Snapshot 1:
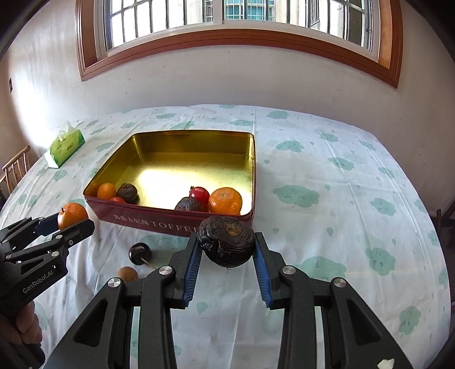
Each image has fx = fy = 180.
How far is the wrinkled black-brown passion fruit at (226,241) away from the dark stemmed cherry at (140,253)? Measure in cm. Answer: 11.9 centimetres
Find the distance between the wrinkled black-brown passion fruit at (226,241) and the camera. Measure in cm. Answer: 10.3 centimetres
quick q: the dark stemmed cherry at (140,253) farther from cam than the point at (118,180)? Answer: no
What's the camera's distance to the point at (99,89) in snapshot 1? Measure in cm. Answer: 61.7 centimetres
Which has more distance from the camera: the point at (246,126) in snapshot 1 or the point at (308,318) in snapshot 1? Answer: the point at (246,126) in snapshot 1
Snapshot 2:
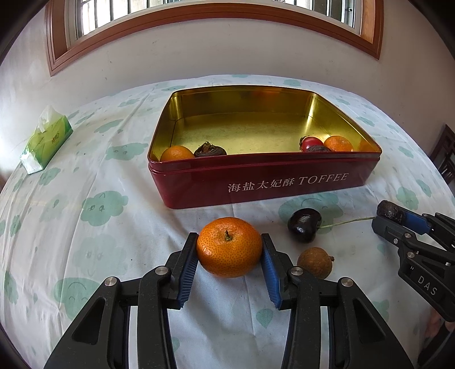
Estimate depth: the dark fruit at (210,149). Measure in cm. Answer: 16.5 centimetres
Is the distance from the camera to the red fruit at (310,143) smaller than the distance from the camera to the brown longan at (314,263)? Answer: no
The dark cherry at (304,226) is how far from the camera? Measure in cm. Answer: 11.6 centimetres
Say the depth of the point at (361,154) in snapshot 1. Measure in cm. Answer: 34.3 centimetres
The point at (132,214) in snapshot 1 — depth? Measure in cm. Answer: 18.3 centimetres
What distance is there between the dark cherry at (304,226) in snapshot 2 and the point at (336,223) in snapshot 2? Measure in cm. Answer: 4.9 centimetres
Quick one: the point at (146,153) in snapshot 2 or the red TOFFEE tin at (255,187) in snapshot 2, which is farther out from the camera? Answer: the point at (146,153) in snapshot 2
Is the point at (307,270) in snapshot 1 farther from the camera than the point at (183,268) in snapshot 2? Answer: yes
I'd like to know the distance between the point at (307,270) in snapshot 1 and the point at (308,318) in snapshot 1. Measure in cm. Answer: 14.3 centimetres
